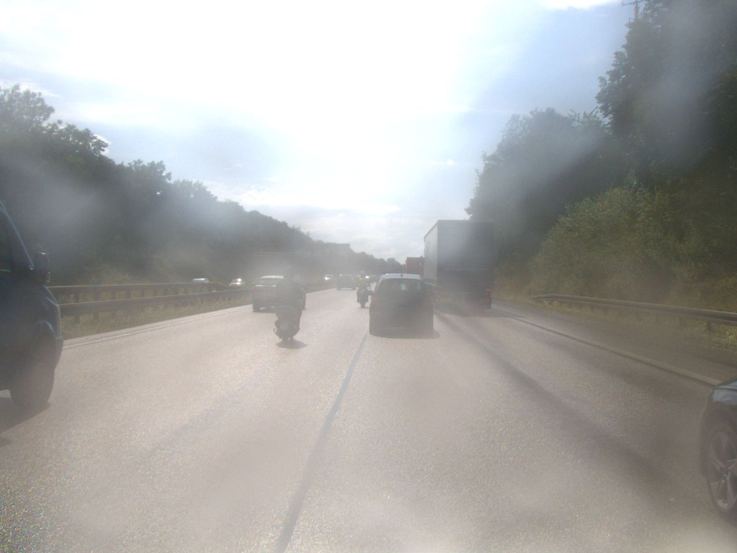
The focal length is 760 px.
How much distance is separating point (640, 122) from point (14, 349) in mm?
33531

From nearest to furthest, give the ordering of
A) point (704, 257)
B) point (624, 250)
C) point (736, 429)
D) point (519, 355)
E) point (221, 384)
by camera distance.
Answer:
point (736, 429), point (221, 384), point (519, 355), point (704, 257), point (624, 250)

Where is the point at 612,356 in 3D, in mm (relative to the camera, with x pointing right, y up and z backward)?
(4820, -1520, -14835)

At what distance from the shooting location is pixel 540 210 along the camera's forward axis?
6930 cm

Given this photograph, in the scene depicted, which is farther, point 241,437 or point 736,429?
point 241,437

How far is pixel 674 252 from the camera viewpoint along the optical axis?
32.4m

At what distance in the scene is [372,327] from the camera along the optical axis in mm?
19920

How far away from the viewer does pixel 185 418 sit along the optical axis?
8182 millimetres

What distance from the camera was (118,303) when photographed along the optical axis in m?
22.7

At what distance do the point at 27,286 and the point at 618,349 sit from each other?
1227 cm

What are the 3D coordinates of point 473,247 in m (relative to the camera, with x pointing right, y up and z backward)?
(4.71, 1.24, -33.78)

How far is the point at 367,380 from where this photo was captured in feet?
37.1

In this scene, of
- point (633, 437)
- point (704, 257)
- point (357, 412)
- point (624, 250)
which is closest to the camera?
point (633, 437)

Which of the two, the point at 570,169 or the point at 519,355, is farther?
the point at 570,169

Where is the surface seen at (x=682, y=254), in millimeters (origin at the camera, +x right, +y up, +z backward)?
(13440, 876, -31958)

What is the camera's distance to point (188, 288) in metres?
31.7

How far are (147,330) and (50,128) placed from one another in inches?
2504

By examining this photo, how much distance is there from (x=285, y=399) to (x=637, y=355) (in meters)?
8.53

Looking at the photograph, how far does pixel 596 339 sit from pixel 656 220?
18631mm

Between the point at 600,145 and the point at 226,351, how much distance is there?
59.1 metres

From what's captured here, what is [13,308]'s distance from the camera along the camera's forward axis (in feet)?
26.3

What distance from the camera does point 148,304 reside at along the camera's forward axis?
24702mm

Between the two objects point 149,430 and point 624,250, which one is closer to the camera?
point 149,430
